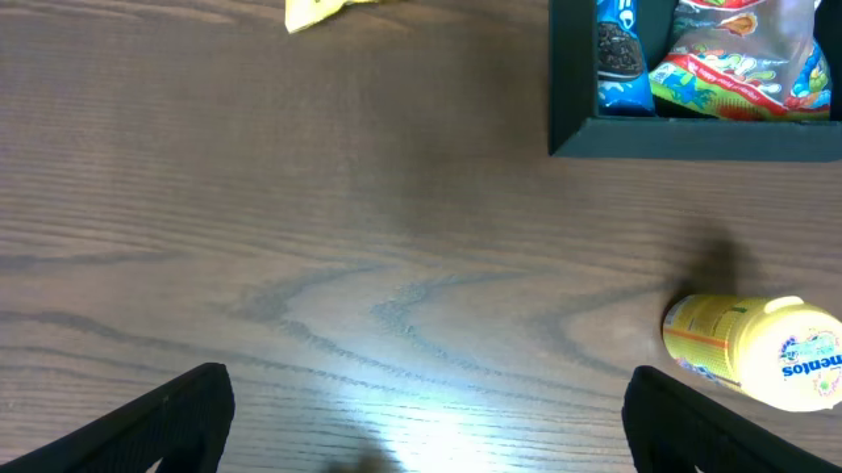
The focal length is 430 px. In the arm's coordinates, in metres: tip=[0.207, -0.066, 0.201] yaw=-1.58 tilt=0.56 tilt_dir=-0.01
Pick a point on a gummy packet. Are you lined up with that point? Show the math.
Gummy packet: pixel (743, 71)
Going straight down, the gripper lands at: (422, 314)
Error right in the picture ≈ 0.205 m
Error up in the picture ≈ 0.159 m
Picture right, in the arm's axes = (cos(yaw), sin(yaw)) = (cos(-1.58), sin(-1.58)) = (-0.009, -1.000)
Picture up, in the arm's axes = (-sin(yaw), cos(yaw)) = (1.000, -0.009)
Move = error right × picture right + error up × picture up = 0.205 × (-0.009, -1.000) + 0.159 × (1.000, -0.009) = (0.157, -0.206) m
Target = tip + move = (0.207, -0.066) + (0.157, -0.206) = (0.364, -0.272) m
Length of the move = √(0.157² + (-0.206)²) = 0.259 m
Lined up (within 0.02 m)? 0.259 ≥ 0.02, so no
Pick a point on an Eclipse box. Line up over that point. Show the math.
Eclipse box: pixel (588, 135)
Going straight down, the gripper lands at: (422, 314)
Error right in the picture ≈ 0.104 m
Error up in the picture ≈ 0.115 m
Picture right, in the arm's axes = (cos(yaw), sin(yaw)) = (cos(-1.58), sin(-1.58)) = (-0.009, -1.000)
Picture up, in the arm's axes = (-sin(yaw), cos(yaw)) = (1.000, -0.009)
Move = error right × picture right + error up × picture up = 0.104 × (-0.009, -1.000) + 0.115 × (1.000, -0.009) = (0.114, -0.105) m
Target = tip + move = (0.207, -0.066) + (0.114, -0.105) = (0.321, -0.171) m
Length of the move = √(0.114² + (-0.105)²) = 0.155 m
Lined up to begin with (within 0.02 m)? 0.155 ≥ 0.02, so no
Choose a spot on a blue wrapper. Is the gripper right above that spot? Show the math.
Blue wrapper: pixel (624, 92)
Going straight down, the gripper lands at: (422, 314)
Error right in the picture ≈ 0.123 m
Error up in the picture ≈ 0.139 m
Picture right, in the arm's axes = (cos(yaw), sin(yaw)) = (cos(-1.58), sin(-1.58)) = (-0.009, -1.000)
Picture up, in the arm's axes = (-sin(yaw), cos(yaw)) = (1.000, -0.009)
Move = error right × picture right + error up × picture up = 0.123 × (-0.009, -1.000) + 0.139 × (1.000, -0.009) = (0.138, -0.124) m
Target = tip + move = (0.207, -0.066) + (0.138, -0.124) = (0.345, -0.190) m
Length of the move = √(0.138² + (-0.124)²) = 0.186 m
Lined up (within 0.02 m)? 0.186 ≥ 0.02, so no
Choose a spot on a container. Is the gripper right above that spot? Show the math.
Container: pixel (753, 342)
Going straight down, the gripper lands at: (422, 314)
Error right in the picture ≈ 0.169 m
Error up in the picture ≈ -0.005 m
Picture right, in the arm's axes = (cos(yaw), sin(yaw)) = (cos(-1.58), sin(-1.58)) = (-0.009, -1.000)
Picture up, in the arm's axes = (-sin(yaw), cos(yaw)) = (1.000, -0.009)
Move = error right × picture right + error up × picture up = 0.169 × (-0.009, -1.000) + (-0.005) × (1.000, -0.009) = (-0.007, -0.169) m
Target = tip + move = (0.207, -0.066) + (-0.007, -0.169) = (0.200, -0.235) m
Length of the move = √((-0.007)² + (-0.169)²) = 0.169 m
Lined up (within 0.02 m)? 0.169 ≥ 0.02, so no
